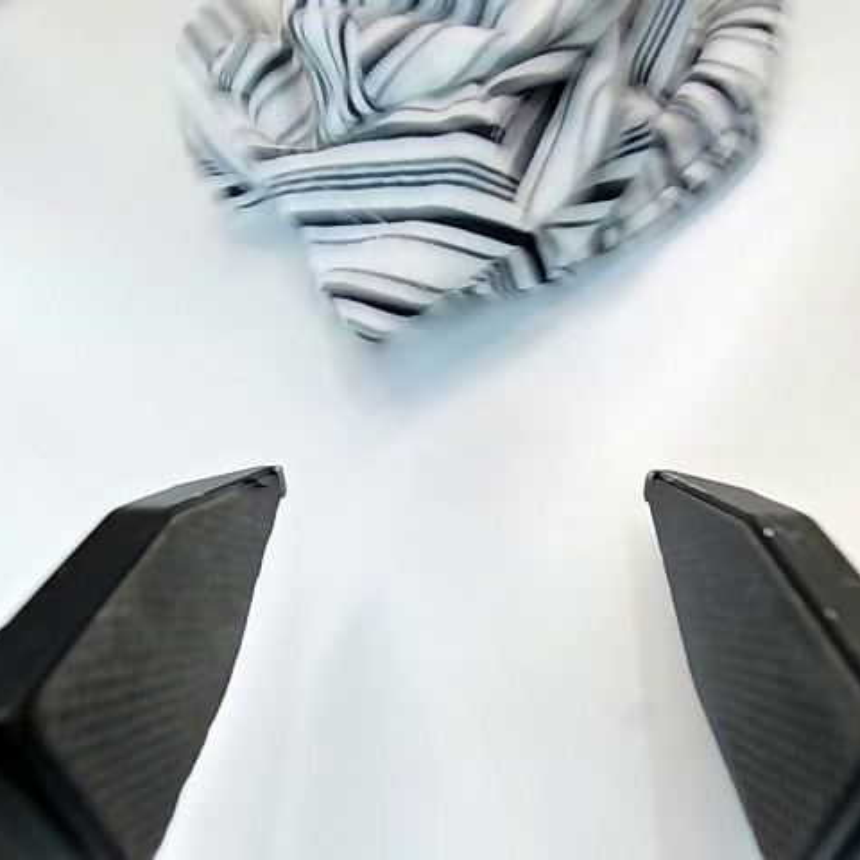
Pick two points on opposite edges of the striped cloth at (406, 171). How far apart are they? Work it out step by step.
True size ≈ 18.6 cm
Edges: (203, 171), (730, 171)
Size in pixels = 730 - 203 = 527 px
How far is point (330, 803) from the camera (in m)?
0.11
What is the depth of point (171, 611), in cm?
6.5
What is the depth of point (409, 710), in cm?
11.3
